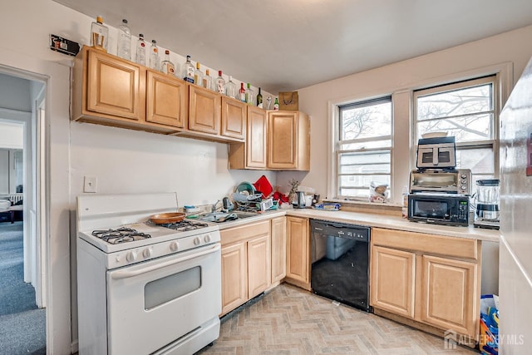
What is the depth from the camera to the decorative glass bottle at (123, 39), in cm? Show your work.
Opposite edges: (123, 18), (123, 58)
Actual span across the view ≈ 31.2 cm
Span in pixels = 58 - 18 = 40 px
Focal length ≈ 230 px
Distance = focal length * actual span / span in pixels = 230 * 31.2 / 40 = 179.4 cm
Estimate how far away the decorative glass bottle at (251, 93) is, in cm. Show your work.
Opposite edges: (250, 83), (250, 104)
Actual span across the view ≈ 27.1 cm
Span in pixels = 104 - 83 = 21 px
Distance = focal length * actual span / span in pixels = 230 * 27.1 / 21 = 296.8 cm
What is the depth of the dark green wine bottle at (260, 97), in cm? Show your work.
Opposite edges: (259, 87), (259, 107)
Actual span across the view ≈ 27.5 cm
Span in pixels = 107 - 87 = 20 px
Distance = focal length * actual span / span in pixels = 230 * 27.5 / 20 = 316.2 cm
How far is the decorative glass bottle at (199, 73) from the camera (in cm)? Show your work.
Opposite edges: (197, 62), (199, 86)
Actual span across the view ≈ 24.8 cm
Span in pixels = sqrt((199 - 197)^2 + (86 - 62)^2) = 24 px
Distance = focal length * actual span / span in pixels = 230 * 24.8 / 24 = 237.7 cm
